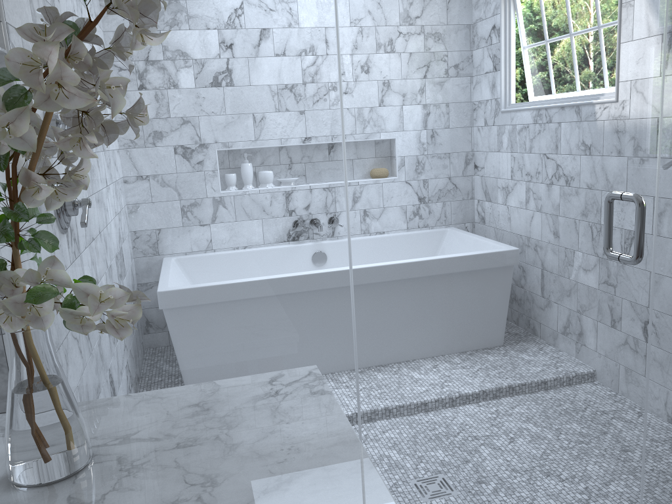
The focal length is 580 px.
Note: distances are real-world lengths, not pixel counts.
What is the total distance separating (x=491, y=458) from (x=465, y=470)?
184 millimetres

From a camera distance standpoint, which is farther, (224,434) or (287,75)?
(287,75)

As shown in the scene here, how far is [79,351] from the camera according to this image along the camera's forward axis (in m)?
3.76

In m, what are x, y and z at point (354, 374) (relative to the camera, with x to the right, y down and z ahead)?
(0.13, 0.88, 4.20)

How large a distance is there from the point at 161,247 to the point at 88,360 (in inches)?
65.6

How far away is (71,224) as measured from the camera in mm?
4112

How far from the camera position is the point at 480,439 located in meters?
3.48

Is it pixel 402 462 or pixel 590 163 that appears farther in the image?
pixel 590 163

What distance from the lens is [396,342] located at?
14.1ft

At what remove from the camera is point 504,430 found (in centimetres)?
354

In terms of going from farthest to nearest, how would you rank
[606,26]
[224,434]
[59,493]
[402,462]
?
[606,26] → [402,462] → [224,434] → [59,493]

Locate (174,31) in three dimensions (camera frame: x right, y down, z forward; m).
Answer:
(-1.55, -2.13, 5.61)

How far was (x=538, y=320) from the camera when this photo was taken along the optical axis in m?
4.50

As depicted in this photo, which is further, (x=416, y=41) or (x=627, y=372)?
(x=416, y=41)

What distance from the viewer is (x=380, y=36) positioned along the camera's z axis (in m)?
5.64

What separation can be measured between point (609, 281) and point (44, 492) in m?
4.03

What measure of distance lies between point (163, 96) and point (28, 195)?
5093 millimetres

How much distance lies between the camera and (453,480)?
3211 mm

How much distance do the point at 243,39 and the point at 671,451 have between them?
486 centimetres

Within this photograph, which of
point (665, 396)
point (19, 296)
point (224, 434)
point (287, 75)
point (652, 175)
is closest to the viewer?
point (19, 296)

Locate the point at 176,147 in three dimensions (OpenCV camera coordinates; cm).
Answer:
(-150, -98, 546)

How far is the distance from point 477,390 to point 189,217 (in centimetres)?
299

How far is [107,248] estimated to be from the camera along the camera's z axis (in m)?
4.56
